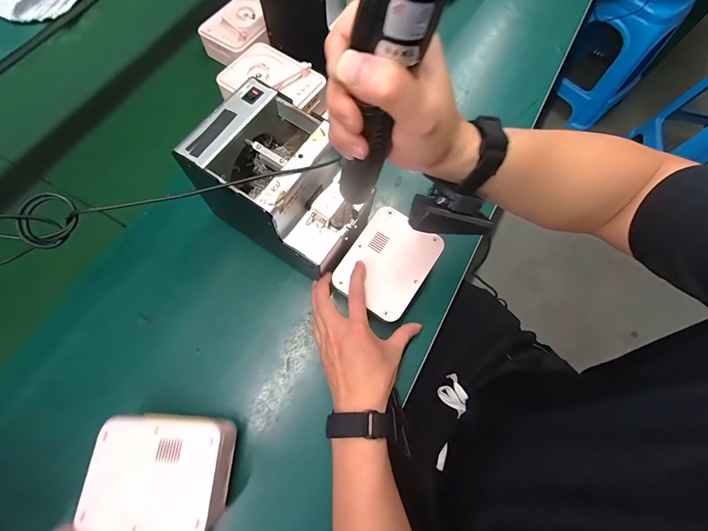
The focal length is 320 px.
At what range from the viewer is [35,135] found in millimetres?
591

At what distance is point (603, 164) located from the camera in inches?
11.86

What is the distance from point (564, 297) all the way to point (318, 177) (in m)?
1.18

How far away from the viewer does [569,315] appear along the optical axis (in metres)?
1.21

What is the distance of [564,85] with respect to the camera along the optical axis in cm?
139.9

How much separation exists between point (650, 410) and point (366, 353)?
0.726ft

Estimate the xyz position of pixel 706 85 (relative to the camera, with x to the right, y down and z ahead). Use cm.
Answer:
(128.8, -65.8, 118.1)

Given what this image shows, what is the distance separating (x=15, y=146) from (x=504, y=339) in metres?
0.88

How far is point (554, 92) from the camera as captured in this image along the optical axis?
4.728 feet

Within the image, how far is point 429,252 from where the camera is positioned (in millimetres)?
401

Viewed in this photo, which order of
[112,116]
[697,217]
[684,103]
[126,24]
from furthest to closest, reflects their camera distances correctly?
[684,103], [126,24], [112,116], [697,217]

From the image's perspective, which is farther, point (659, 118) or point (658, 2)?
point (659, 118)

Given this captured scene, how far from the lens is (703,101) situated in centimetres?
125.8

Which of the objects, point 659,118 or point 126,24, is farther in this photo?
point 659,118

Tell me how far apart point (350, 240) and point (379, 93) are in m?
0.24

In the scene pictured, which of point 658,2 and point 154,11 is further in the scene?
point 658,2

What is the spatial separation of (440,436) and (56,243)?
51.1cm

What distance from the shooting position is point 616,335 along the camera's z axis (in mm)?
1178

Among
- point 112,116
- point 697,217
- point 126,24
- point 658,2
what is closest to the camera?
point 697,217

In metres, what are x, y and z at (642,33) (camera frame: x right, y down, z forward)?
(1.025, -0.824, 1.149)

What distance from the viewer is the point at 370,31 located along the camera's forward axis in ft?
0.56

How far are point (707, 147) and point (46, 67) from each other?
1.90 m

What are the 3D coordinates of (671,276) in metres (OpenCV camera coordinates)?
(0.270, 0.009, 0.275)
